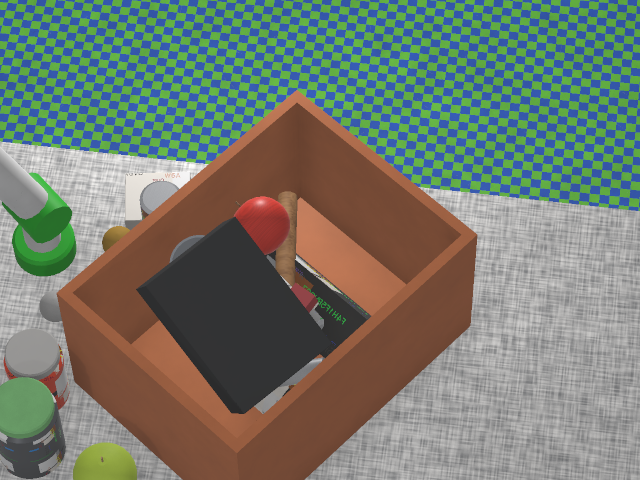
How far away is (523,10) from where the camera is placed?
14.022ft

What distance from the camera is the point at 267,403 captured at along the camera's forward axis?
9.963 ft

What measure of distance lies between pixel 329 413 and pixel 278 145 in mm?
356

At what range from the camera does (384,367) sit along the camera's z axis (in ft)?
9.908

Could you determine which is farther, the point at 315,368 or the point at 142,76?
the point at 142,76

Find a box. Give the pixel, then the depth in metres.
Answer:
[234, 316], 2.865 metres

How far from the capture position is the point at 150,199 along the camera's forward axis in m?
3.108

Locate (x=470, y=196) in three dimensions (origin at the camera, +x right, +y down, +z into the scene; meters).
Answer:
(0.195, -0.056, 3.263)

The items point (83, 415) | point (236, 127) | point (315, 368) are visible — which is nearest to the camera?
point (315, 368)

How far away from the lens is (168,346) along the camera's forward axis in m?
3.150

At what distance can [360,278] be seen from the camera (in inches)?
125.89

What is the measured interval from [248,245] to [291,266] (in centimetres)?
22.6

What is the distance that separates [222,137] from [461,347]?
1.098m

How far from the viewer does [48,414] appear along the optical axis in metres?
2.970

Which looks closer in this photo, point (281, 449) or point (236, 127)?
point (281, 449)

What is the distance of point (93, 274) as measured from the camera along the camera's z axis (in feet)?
9.690

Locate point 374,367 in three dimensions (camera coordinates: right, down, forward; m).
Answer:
(0.065, 0.152, 2.994)

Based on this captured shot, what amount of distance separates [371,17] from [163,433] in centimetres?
144.3
